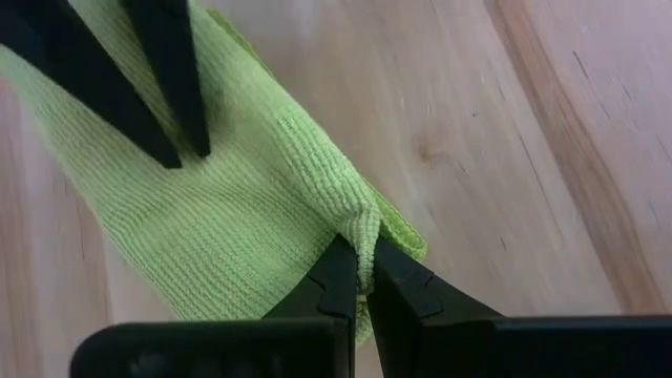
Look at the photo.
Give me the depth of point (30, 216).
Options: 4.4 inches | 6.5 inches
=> 6.5 inches
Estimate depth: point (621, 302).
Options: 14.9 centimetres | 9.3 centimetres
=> 9.3 centimetres
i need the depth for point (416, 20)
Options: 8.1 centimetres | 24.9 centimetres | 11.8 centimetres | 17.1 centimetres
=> 11.8 centimetres
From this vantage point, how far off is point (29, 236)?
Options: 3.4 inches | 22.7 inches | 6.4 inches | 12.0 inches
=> 6.4 inches
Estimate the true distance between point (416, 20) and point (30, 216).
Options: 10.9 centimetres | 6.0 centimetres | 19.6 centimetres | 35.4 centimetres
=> 19.6 centimetres
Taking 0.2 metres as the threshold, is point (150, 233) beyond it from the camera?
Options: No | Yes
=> No
